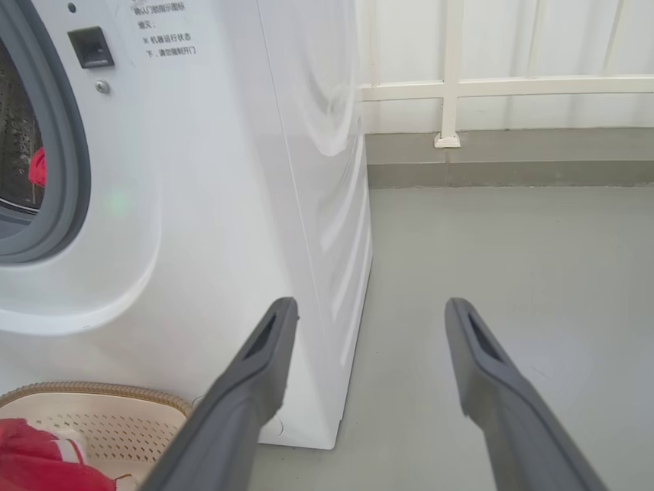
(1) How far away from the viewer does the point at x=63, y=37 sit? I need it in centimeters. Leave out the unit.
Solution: 24.7
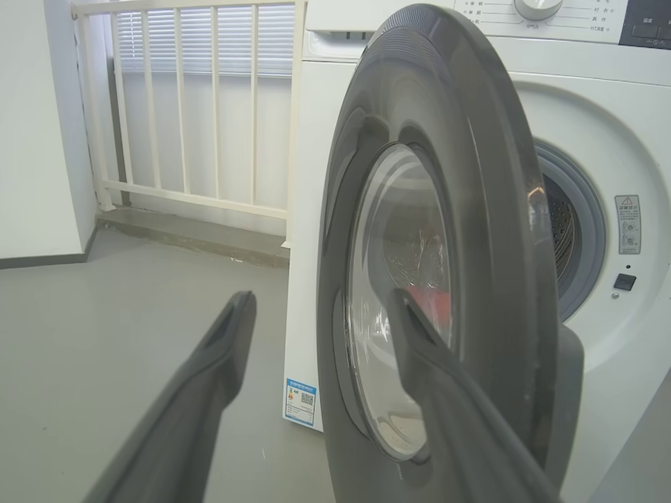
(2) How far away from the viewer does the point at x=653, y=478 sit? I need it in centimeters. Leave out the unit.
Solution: 70.2
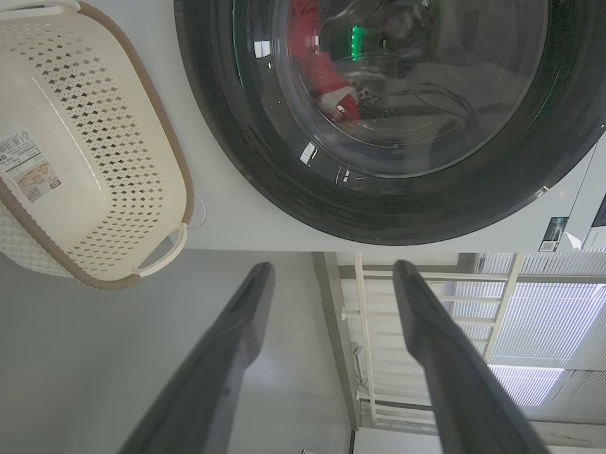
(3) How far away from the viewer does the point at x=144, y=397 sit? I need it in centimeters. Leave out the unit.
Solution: 59.0
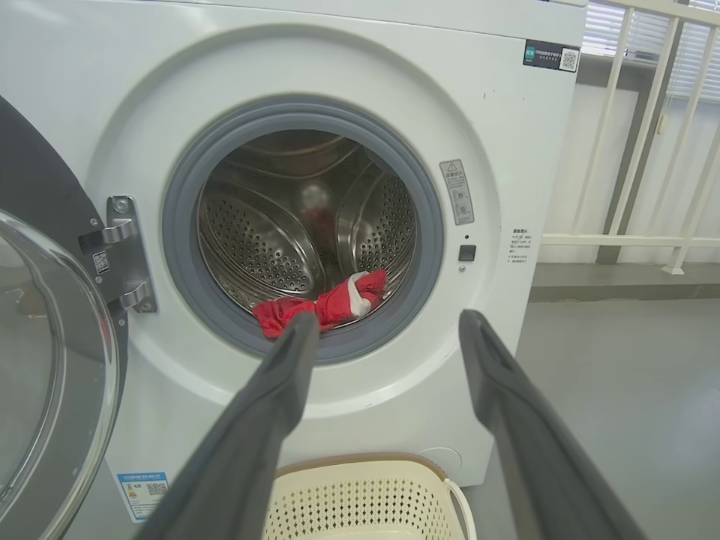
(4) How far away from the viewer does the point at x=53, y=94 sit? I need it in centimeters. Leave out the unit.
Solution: 35.8
